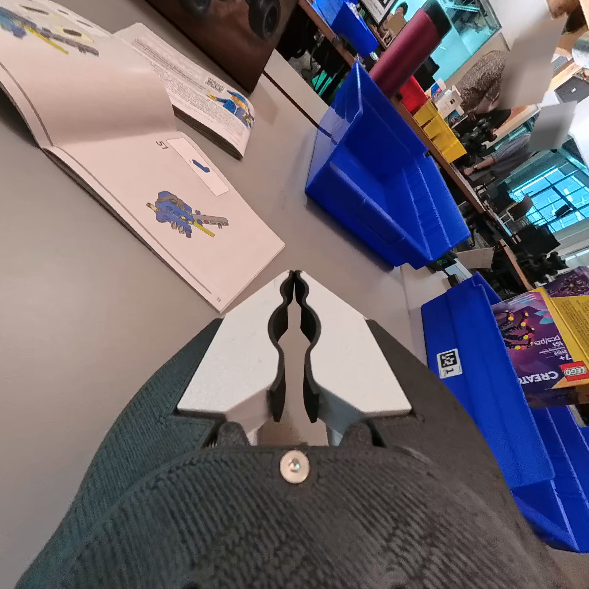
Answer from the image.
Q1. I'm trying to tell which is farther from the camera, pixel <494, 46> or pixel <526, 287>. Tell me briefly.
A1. My answer is pixel <494, 46>.

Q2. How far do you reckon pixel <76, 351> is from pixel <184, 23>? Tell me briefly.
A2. Looks like 384 mm.

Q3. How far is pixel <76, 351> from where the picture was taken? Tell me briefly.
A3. The depth is 111 mm.

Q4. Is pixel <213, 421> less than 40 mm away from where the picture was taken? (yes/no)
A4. no

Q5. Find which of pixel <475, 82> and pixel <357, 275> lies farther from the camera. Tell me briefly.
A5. Probably pixel <475, 82>.

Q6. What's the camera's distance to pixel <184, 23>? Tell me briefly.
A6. The camera is 287 mm from pixel <184, 23>.

